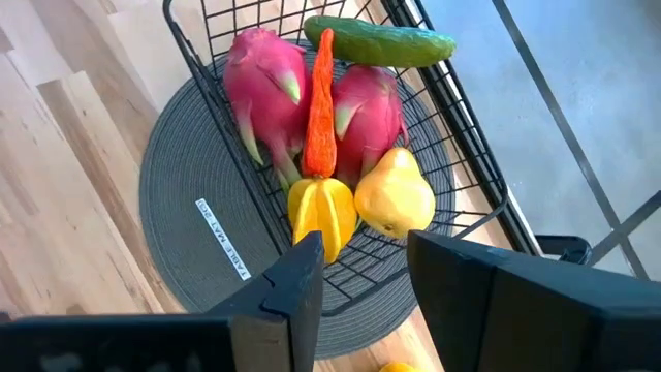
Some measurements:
Suppose the gripper picks items starting from the bottom of the frame and working up. Which of the carrot or the cucumber does it pick second?
Answer:
The cucumber.
Suppose the image is mirrored top-to-bottom; is the carrot then positioned higher in it than the cucumber?
Answer:
Yes.
